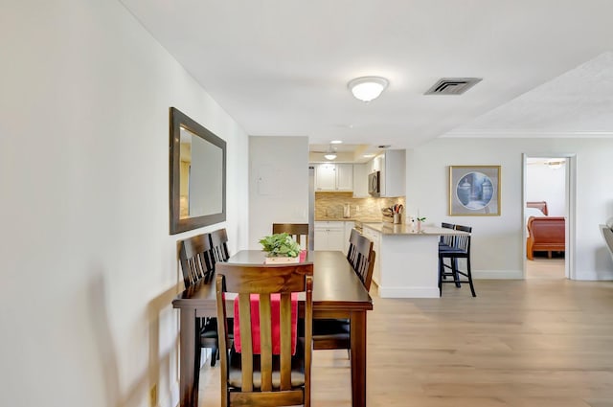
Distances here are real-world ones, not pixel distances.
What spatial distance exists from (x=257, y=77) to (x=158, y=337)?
1774 mm

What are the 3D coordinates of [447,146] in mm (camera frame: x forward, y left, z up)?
(5590, -2380, 952)

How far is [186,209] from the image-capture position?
2.21 meters

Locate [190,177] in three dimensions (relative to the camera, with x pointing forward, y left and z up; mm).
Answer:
(2277, 799, 178)

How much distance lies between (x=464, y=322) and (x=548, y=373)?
3.38ft

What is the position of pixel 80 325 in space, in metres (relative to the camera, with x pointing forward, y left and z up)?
(1.21, 0.82, -0.44)

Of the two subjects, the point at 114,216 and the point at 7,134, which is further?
the point at 114,216

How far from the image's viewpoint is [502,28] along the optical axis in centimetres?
167

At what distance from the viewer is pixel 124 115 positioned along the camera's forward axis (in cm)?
150

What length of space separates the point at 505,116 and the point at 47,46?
492 centimetres

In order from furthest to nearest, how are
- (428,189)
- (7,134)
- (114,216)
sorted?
(428,189) > (114,216) > (7,134)

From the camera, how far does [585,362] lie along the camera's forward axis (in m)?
2.69

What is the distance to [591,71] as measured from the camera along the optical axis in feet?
9.53

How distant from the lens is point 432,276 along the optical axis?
14.5 feet

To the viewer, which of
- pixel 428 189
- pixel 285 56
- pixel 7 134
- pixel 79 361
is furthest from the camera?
pixel 428 189

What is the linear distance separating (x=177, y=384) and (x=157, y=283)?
2.44 feet

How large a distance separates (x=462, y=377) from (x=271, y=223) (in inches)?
113

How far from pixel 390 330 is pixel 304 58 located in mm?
2625

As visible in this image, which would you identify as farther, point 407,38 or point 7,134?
point 407,38

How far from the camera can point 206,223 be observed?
8.63 feet

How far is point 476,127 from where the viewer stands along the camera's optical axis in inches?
207

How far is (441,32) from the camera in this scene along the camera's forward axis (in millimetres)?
1710

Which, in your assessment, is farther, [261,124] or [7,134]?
[261,124]
